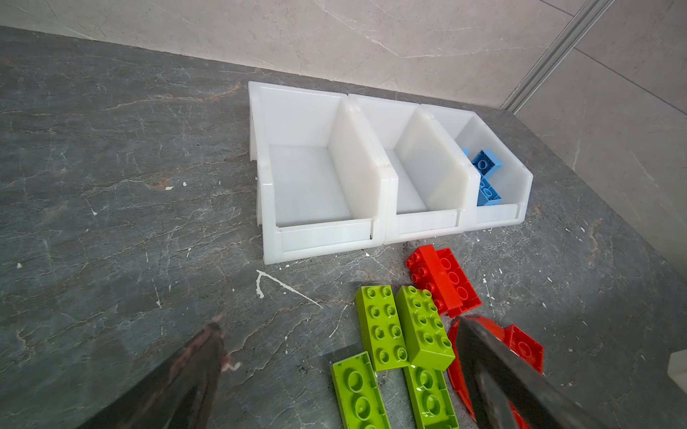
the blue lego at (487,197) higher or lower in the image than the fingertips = Higher.
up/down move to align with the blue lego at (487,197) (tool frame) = Down: 2 inches.
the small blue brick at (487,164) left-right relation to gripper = Right.
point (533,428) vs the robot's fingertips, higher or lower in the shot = Lower.
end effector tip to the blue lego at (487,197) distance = 13 inches.
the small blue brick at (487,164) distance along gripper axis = 11 inches.
